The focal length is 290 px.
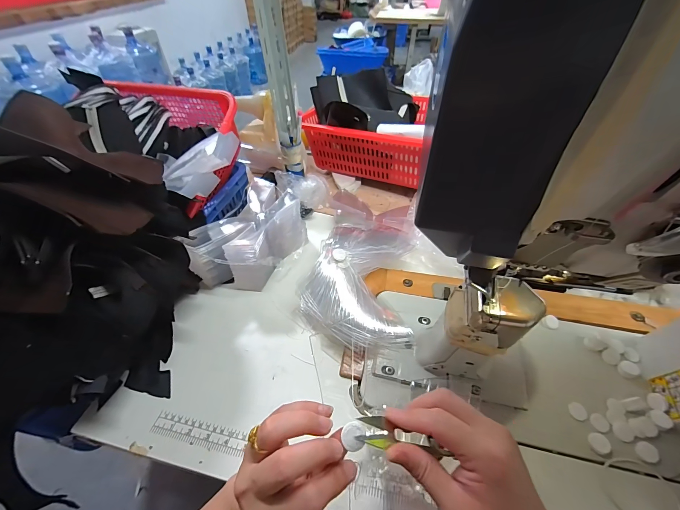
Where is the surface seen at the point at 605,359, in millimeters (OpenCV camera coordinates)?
(365, 144, 405)

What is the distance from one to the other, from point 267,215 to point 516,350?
17.81 inches

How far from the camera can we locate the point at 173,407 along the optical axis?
39.2 centimetres

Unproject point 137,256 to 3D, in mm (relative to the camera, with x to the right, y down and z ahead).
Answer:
(-277, 3, 400)

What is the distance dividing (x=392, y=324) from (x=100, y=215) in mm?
404

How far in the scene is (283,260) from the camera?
57.3 cm

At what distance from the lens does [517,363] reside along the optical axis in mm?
405

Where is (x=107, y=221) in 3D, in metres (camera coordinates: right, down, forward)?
(-0.279, -0.041, 0.353)

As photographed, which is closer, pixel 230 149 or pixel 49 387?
pixel 49 387

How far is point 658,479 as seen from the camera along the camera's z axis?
1.082 ft

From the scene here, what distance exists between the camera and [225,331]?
0.47 metres

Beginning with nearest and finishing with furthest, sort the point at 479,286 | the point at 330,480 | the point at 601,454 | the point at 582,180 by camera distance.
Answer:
the point at 582,180 → the point at 330,480 → the point at 479,286 → the point at 601,454

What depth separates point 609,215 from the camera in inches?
5.81

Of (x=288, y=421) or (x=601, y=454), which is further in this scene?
(x=601, y=454)

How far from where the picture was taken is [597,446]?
1.136 feet

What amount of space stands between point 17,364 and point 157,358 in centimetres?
14.4

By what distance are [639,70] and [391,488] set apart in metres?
0.38

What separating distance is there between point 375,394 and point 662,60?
39.3cm

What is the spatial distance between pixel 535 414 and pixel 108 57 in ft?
7.58

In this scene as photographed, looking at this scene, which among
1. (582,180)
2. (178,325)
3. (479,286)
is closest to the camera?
(582,180)

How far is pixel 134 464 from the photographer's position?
0.93 metres

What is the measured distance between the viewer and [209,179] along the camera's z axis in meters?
0.51
